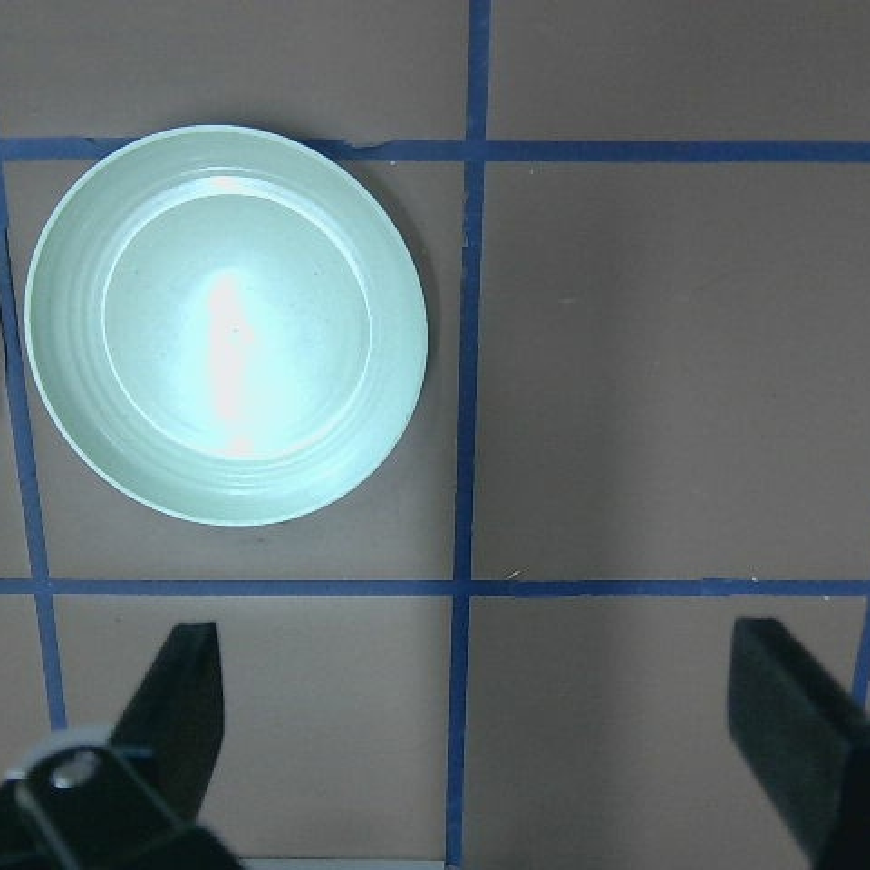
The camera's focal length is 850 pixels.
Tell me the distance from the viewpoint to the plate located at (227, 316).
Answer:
43.4 cm
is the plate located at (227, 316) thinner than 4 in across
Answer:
no
